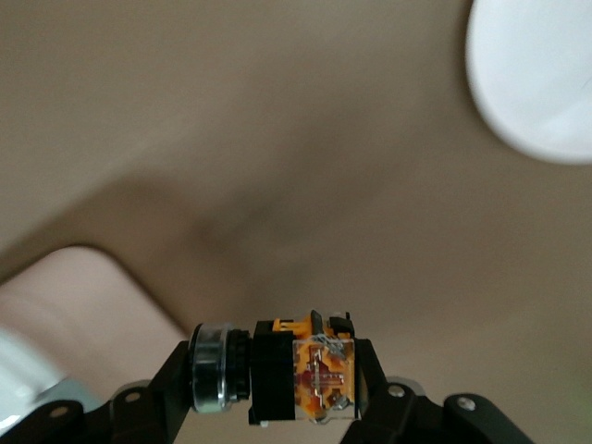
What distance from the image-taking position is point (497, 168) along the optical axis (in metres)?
0.287

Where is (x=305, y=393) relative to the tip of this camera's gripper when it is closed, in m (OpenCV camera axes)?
(0.014, 0.004, -0.030)

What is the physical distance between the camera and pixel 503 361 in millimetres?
386

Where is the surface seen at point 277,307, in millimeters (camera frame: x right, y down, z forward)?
(-23, 90, 385)

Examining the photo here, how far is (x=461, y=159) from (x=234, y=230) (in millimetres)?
209

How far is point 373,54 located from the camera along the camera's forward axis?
259mm

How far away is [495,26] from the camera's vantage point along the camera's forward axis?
23.4cm

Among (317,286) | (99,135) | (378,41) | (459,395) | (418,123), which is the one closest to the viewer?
(459,395)

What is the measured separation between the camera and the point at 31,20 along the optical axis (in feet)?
0.898

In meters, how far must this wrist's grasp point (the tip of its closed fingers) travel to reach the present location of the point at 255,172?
0.184

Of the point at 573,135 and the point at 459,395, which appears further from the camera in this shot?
the point at 573,135

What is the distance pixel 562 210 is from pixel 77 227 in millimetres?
454

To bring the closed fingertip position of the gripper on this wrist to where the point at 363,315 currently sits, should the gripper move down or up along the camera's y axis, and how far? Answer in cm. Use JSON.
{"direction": "down", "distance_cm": 3.8}

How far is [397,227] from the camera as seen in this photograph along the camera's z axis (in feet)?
1.060

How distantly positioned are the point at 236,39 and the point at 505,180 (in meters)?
0.240

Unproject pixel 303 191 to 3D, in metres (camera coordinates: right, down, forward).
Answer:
(0.005, -0.028, 0.317)

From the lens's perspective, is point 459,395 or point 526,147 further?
point 526,147

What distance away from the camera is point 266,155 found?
305 mm

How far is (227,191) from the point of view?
32.6cm

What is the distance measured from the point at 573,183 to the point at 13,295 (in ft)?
1.519

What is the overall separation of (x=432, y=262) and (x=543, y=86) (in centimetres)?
16.5

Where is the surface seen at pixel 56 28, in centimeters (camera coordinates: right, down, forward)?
(-18.6, -15.1, 27.4)

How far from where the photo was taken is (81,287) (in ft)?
1.064

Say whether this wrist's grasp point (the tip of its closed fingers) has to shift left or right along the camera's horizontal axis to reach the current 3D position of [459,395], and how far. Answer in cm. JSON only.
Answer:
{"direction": "right", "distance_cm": 6.0}

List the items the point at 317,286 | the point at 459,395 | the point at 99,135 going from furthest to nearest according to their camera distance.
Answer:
the point at 317,286, the point at 99,135, the point at 459,395

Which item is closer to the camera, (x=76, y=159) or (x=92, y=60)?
(x=92, y=60)

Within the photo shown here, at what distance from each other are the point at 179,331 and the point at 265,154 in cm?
23.8
